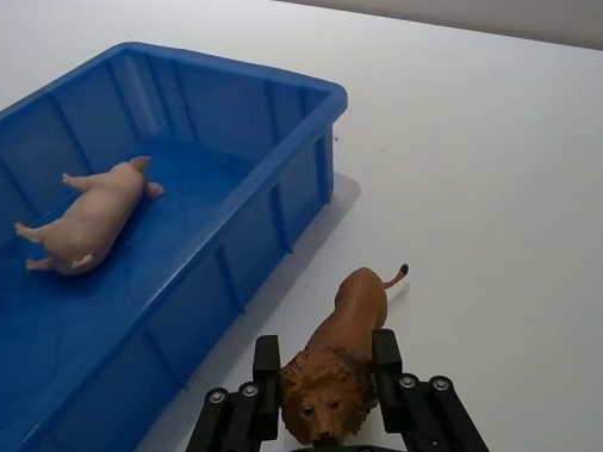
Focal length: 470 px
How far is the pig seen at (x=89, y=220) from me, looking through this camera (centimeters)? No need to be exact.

26 centimeters

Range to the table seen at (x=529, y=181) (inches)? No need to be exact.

12 inches

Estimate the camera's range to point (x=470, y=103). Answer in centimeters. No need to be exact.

37 centimeters

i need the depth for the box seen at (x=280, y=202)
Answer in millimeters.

241 millimeters

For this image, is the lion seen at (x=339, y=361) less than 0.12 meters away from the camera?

No

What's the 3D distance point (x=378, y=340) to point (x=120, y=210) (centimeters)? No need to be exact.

18 centimeters

